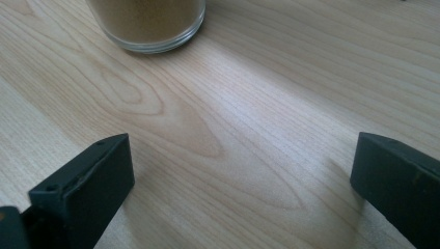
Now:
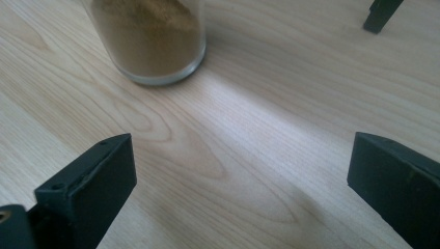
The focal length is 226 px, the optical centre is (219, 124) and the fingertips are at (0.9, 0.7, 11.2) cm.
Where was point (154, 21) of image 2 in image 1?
out of view
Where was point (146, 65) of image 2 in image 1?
[137, 31]
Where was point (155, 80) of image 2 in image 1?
[146, 47]
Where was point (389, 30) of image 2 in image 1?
out of view
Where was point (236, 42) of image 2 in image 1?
[239, 8]
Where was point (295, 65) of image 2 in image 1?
[307, 35]
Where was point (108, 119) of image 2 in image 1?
[94, 90]
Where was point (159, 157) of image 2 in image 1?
[148, 132]
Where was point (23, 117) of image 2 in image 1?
[1, 86]
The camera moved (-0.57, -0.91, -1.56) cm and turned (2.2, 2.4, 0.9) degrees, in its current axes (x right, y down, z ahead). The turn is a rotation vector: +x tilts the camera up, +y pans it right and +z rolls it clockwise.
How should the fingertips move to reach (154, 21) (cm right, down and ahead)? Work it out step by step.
Match in image 1: out of view, so can't triangulate
Estimated depth: about 10.3 cm
Right of the camera = (x - centre x) * depth / focal length = (154 - 219) * 10.3 / 226 = -3.0 cm
Down from the camera = (y - centre y) * depth / focal length = (21 - 124) * 10.3 / 226 = -4.7 cm
Offset = (right, down, depth) - fingertips = (-3.0, -4.7, 10.3) - (0.9, 0.7, 11.2) = (-3.9, -5.4, -0.9) cm
Between the fingers? no
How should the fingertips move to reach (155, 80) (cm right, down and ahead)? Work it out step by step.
Match in image 1: (146, 47)
Lens distortion: small
With the camera's turn undone = (146, 47) rotated by (-2.2, -2.4, -0.9) degrees = (135, 57)
Parallax in y = 57 - 80 = -23 px
Pixels from centre = 57 - 124 = -67 px
Depth = (focal length * move down - pixels from centre * move ahead) / parallax = (226 * (-0.91) - (-67) * (-1.56)) / (-23) = (-205.66 - 104.52) / (-23) = -310.18 / (-23) = 13.5 cm
Right of the camera = (x - centre x) * depth / focal length = (155 - 219) * 13.5 / 226 = -3.8 cm
Down from the camera = (y - centre y) * depth / focal length = (80 - 124) * 13.5 / 226 = -2.6 cm
Offset = (right, down, depth) - fingertips = (-3.8, -2.6, 13.5) - (0.9, 0.7, 11.2) = (-4.7, -3.3, 2.3) cm
Between the fingers? no
